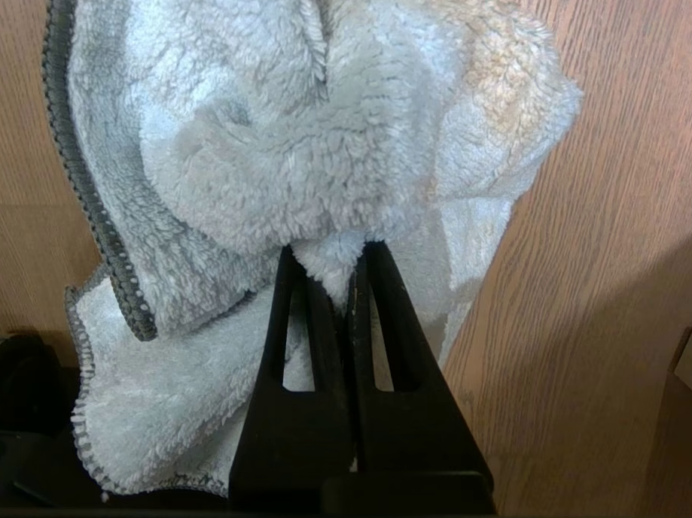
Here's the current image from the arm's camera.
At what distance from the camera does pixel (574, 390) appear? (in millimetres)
Approximately 583 millimetres.
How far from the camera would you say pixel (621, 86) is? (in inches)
Roughly 17.5 inches.
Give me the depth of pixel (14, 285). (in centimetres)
Estimated at 46.7 centimetres.
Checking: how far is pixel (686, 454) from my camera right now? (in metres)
Depth: 0.648 metres.
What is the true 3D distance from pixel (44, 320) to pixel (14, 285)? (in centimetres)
About 4.8 centimetres apart.
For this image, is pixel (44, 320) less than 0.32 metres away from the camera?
nope
